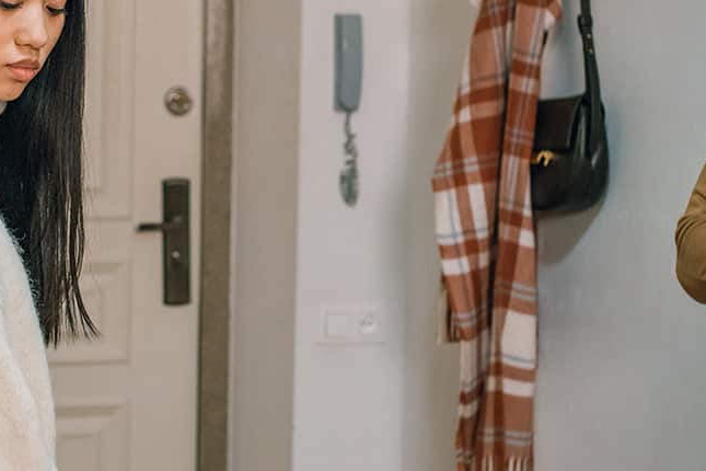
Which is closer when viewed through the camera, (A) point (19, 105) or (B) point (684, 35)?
(A) point (19, 105)

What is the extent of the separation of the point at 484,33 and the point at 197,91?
981 millimetres

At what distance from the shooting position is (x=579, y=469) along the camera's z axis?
2.69m

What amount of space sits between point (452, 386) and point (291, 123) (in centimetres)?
61

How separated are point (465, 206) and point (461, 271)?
0.35 feet

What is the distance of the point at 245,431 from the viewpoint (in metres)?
3.51

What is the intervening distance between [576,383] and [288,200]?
819mm

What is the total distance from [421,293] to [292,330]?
10.5 inches

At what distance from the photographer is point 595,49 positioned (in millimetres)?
2665

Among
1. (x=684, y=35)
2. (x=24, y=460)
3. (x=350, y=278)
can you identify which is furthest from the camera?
(x=350, y=278)

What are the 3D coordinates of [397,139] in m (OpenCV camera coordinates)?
(0.09, -0.19, 3.28)

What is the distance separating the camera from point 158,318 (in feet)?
11.6

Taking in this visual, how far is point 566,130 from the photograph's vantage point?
8.36 ft

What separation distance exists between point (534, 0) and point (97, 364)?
4.49ft

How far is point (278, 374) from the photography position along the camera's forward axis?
3.33 meters

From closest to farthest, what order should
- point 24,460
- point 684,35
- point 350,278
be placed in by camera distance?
point 24,460, point 684,35, point 350,278

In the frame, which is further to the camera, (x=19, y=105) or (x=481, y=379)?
(x=481, y=379)

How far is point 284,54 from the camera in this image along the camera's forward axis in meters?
3.28

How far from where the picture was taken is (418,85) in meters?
3.24

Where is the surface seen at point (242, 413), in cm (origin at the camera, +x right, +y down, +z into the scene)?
(-24, 38, 353)

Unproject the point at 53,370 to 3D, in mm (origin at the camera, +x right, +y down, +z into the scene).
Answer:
(-635, 286, 3451)

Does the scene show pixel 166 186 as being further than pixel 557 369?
Yes

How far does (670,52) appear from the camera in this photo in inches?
96.6
